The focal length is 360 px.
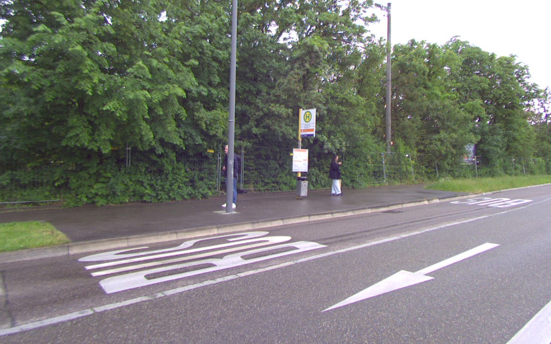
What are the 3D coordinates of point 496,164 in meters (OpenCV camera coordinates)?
(20.69, -0.67, 33.08)

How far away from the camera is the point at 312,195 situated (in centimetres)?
1471

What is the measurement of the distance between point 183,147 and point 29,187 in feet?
15.8

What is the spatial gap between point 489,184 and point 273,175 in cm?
1244

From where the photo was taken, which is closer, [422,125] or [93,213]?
[93,213]

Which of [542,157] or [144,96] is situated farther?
[542,157]

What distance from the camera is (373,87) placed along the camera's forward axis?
22.4 meters

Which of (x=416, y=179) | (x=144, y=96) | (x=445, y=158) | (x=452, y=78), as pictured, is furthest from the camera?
(x=452, y=78)

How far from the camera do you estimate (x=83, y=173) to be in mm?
10943

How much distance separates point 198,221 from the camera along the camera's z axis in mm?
8453

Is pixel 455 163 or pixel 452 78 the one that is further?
pixel 452 78

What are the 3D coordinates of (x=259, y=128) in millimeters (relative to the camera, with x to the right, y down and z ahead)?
(-662, -1741, 14901)

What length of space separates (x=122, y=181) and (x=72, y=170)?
1495 mm

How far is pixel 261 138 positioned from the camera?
1501 centimetres

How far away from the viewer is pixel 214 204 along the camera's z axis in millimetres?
11515

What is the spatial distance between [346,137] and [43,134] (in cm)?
1284

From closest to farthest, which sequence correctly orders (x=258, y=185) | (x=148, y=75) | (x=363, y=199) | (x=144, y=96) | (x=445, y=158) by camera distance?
(x=144, y=96)
(x=148, y=75)
(x=363, y=199)
(x=258, y=185)
(x=445, y=158)

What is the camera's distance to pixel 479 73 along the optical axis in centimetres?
3925

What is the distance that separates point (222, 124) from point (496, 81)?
31650 millimetres

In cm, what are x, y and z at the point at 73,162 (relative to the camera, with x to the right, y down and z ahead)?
(-618, -29, 1103)

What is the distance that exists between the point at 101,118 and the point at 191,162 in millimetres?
4555

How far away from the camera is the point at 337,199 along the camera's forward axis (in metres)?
13.4

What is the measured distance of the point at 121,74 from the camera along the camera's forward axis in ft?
34.8
